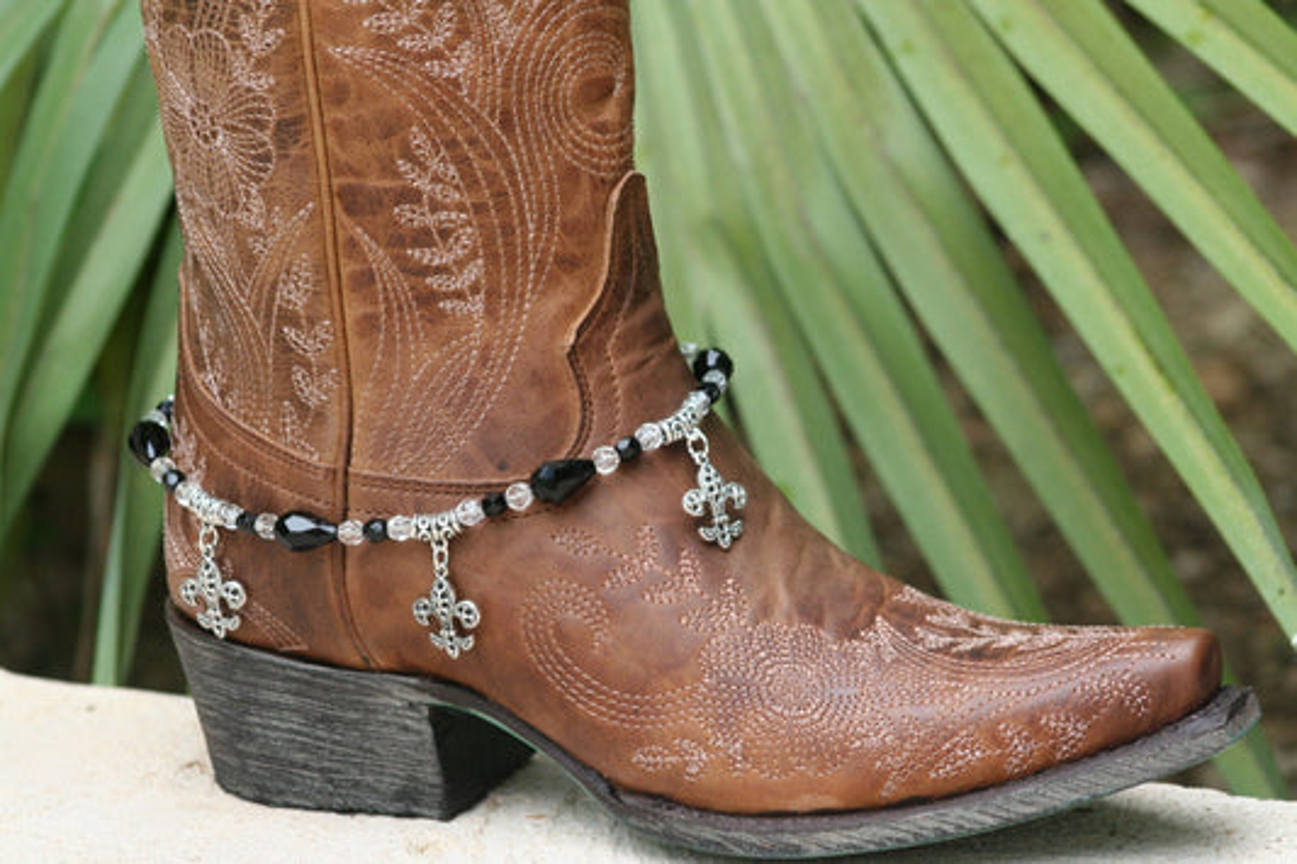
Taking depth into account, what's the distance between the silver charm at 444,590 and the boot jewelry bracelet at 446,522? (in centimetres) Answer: 1.7 cm or so.
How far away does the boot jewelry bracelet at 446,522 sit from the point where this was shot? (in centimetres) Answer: I'd estimate 57.7 cm.
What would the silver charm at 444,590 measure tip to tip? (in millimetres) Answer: I'd say 35 mm.
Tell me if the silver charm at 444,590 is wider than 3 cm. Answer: No.
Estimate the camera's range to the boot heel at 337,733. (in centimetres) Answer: 60.7 cm from the camera.
